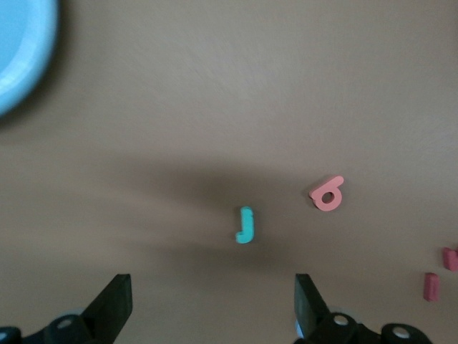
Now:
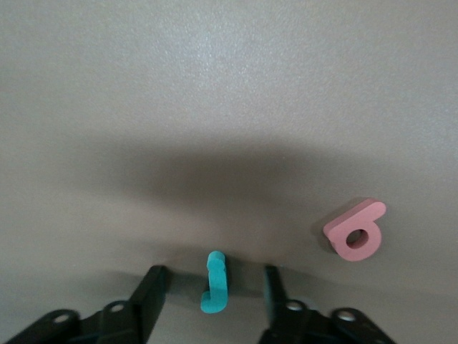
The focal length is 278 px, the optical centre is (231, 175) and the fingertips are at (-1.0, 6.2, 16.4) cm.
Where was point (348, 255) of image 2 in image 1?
[323, 207]
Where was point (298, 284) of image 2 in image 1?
[294, 226]
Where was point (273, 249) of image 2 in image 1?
[279, 205]
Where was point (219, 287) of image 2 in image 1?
[248, 226]
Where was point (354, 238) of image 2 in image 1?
[326, 197]
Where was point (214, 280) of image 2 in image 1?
[245, 223]
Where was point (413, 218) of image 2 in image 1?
[360, 185]
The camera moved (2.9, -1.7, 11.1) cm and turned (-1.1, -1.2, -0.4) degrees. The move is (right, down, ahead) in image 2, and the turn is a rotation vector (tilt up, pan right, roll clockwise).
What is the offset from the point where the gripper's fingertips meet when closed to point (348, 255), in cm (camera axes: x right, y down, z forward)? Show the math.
Same point in image 1: (323, 207)
Lens distortion: small
Without the rotation = (323, 207) rotated by (1.1, 1.2, 0.4) degrees = (329, 202)
Parallax in y = 202 - 255 = -53 px
Pixels from centre = 202 - 175 = 27 px
Depth = (focal length * move down - pixels from centre * move ahead) / parallax = (278 * (-1.7) - 27 * 11.1) / (-53) = (-472.6 - 299.7) / (-53) = -772.3 / (-53) = 14.6 cm
Right of the camera = (x - centre x) * depth / focal length = (348 - 231) * 14.6 / 278 = 6.1 cm
Down from the camera = (y - centre y) * depth / focal length = (255 - 175) * 14.6 / 278 = 4.2 cm
Offset = (right, down, depth) - fingertips = (6.1, 4.2, 14.6) - (-1.0, 6.2, 16.4) = (7.1, -2.0, -1.8) cm
Between the fingers? no
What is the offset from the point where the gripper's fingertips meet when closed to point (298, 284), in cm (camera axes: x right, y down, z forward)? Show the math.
Same point in image 1: (294, 226)
Lens distortion: small
Without the rotation = (294, 226) rotated by (1.1, 1.2, 0.4) degrees = (300, 221)
Parallax in y = 221 - 284 = -63 px
Pixels from centre = 221 - 175 = 46 px
Depth = (focal length * move down - pixels from centre * move ahead) / parallax = (278 * (-1.7) - 46 * 11.1) / (-63) = (-472.6 - 510.6) / (-63) = -983.2 / (-63) = 15.6 cm
Right of the camera = (x - centre x) * depth / focal length = (298 - 231) * 15.6 / 278 = 3.8 cm
Down from the camera = (y - centre y) * depth / focal length = (284 - 175) * 15.6 / 278 = 6.1 cm
Offset = (right, down, depth) - fingertips = (3.8, 6.1, 15.6) - (-1.0, 6.2, 16.4) = (4.8, -0.1, -0.8) cm
Between the fingers? maybe
